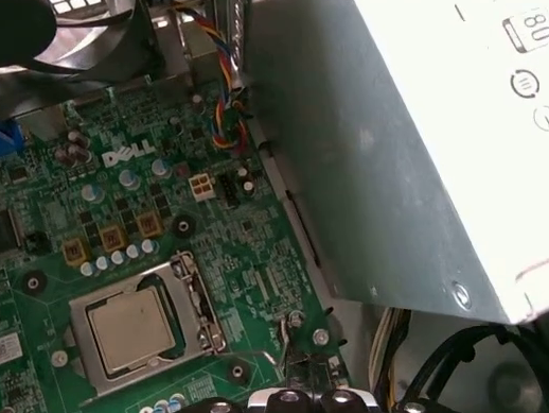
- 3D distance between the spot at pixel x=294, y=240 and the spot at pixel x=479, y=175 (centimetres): 14.4
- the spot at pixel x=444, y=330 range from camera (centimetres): 22.6
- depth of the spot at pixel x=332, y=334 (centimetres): 21.1
